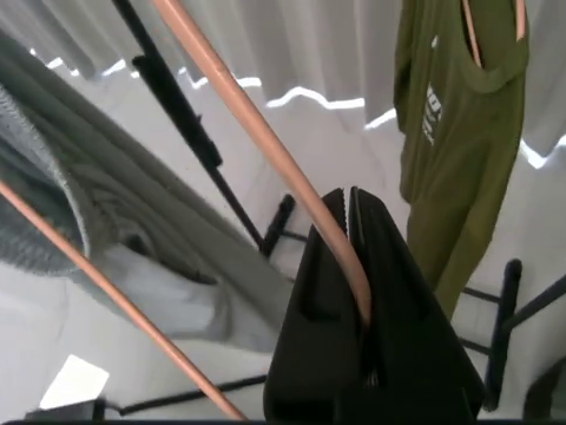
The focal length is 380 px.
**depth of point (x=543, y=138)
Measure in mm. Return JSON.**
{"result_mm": 1103}

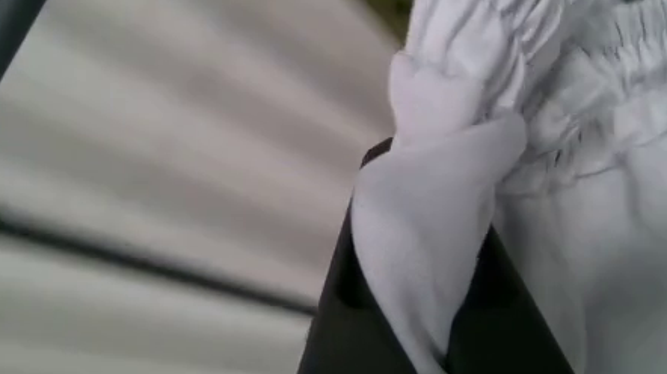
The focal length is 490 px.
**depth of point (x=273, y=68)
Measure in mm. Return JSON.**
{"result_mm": 997}

